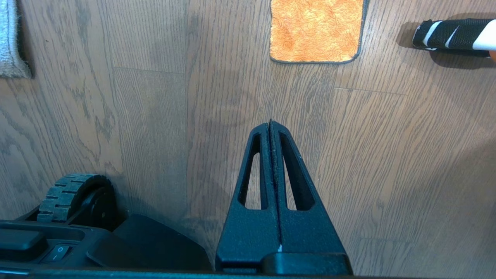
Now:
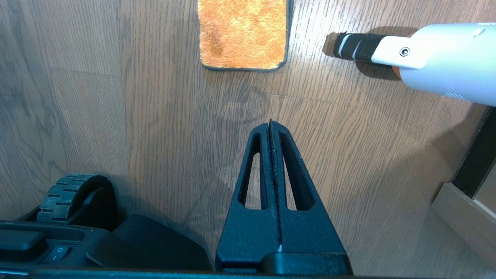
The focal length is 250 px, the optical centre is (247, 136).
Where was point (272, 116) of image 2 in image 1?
[339, 110]
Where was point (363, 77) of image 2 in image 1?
[436, 67]
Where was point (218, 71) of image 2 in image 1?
[287, 66]
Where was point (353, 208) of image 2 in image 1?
[416, 202]
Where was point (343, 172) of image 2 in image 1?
[408, 166]
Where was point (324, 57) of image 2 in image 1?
[398, 48]
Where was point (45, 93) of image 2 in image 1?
[106, 93]
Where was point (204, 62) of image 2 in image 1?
[274, 57]
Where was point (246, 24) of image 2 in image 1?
[320, 16]
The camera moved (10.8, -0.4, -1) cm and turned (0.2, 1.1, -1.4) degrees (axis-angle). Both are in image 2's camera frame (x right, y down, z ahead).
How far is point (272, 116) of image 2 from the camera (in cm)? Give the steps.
In image 1: (339, 110)
Lens distortion: small
Corrected for the turn = (339, 110) rotated by (-0.2, -1.1, 1.4) degrees = (334, 113)
Parallax in x = 334 - 272 = 62 px
Pixels from centre = 334 - 247 = 87 px
Depth = (focal length * move right - pixels from centre * move ahead) / parallax = (250 * 10.8 - 87 * (-1)) / 62 = (2700 - (-87)) / 62 = 2787 / 62 = 45.0 cm
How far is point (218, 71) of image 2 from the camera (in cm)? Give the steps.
In image 1: (287, 66)
Lens distortion: small
Corrected for the turn = (287, 66) rotated by (-0.2, -1.1, 1.4) degrees = (284, 68)
Parallax in x = 284 - 218 = 66 px
Pixels from centre = 284 - 247 = 37 px
Depth = (focal length * move right - pixels from centre * move ahead) / parallax = (250 * 10.8 - 37 * (-1)) / 66 = (2700 - (-37)) / 66 = 2737 / 66 = 41.5 cm
